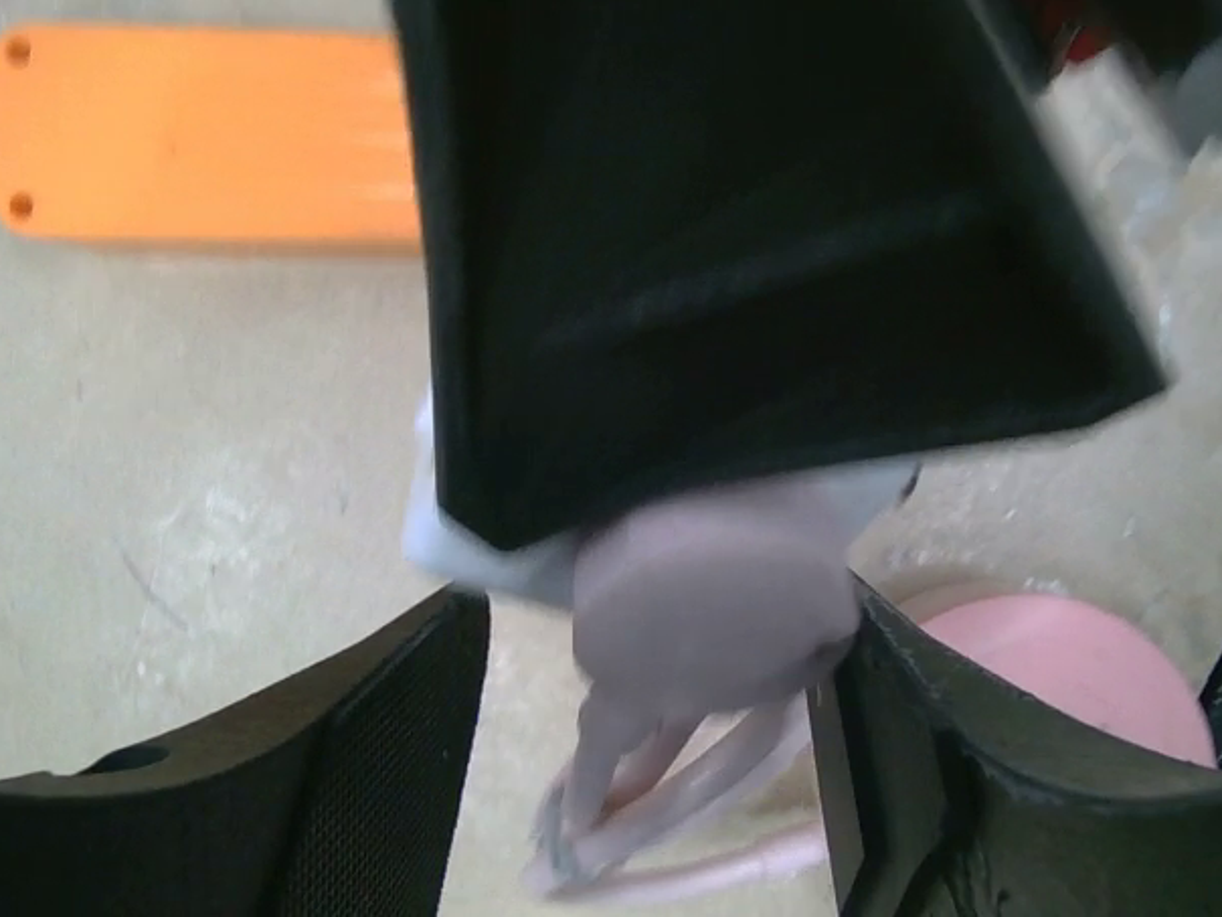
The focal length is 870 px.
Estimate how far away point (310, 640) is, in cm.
23.7
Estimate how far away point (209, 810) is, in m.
0.063
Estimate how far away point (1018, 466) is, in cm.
24.5
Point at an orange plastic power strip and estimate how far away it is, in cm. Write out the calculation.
Pixel: (187, 136)
Endpoints: (202, 243), (206, 29)
Size in pixels = √((206 - 202)² + (243 - 29)²) = 214 px
Actual size ≈ 5.0 cm
Depth = focal length × actual size / size in pixels = 870 × 5.0 / 214 = 20.3 cm
